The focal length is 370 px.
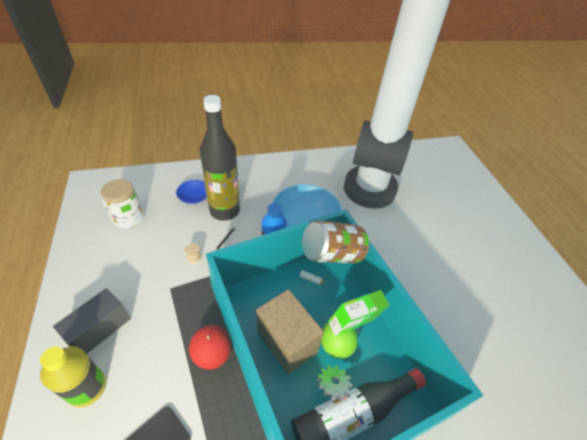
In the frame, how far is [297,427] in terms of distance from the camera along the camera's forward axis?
0.55 m

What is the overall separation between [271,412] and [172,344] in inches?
10.41

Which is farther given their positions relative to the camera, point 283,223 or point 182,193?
point 182,193

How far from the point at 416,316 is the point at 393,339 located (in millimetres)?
111

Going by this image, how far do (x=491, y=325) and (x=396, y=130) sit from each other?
451 millimetres

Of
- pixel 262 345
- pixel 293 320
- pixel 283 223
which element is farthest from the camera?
pixel 283 223

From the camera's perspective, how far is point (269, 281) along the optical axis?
77.8cm

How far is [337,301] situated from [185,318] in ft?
1.00

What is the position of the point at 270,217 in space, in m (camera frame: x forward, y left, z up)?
(0.739, 0.047, 0.005)

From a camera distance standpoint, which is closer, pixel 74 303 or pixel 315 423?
pixel 315 423

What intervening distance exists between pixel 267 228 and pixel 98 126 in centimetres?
191.0

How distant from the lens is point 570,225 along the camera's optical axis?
74.31 inches

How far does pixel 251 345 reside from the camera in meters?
0.69

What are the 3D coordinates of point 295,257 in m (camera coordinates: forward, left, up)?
(0.800, -0.005, -0.081)

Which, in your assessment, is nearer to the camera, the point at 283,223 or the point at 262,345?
the point at 262,345

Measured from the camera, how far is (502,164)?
86.18 inches

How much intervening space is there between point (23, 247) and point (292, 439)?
5.115 feet

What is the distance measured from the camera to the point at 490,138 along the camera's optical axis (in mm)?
2357

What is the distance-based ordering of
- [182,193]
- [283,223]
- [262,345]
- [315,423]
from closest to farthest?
[315,423]
[262,345]
[283,223]
[182,193]

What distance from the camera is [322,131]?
229.7 cm

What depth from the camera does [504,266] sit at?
0.85m

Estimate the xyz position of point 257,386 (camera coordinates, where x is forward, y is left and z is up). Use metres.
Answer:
(0.527, 0.052, -0.238)

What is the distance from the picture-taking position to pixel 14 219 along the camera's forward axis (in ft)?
5.56
